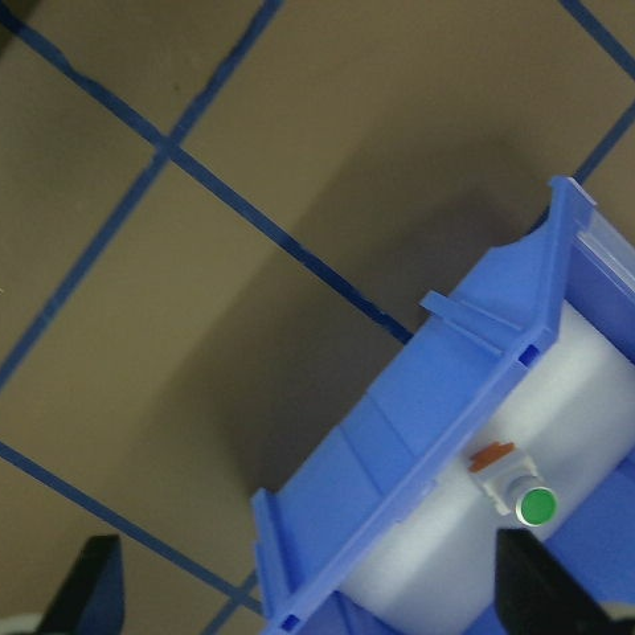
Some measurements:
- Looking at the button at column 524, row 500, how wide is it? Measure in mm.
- 28 mm
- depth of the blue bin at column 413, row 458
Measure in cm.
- 32.3 cm
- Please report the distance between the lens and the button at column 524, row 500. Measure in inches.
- 16.4 in
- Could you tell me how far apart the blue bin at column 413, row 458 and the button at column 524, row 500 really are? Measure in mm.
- 147 mm
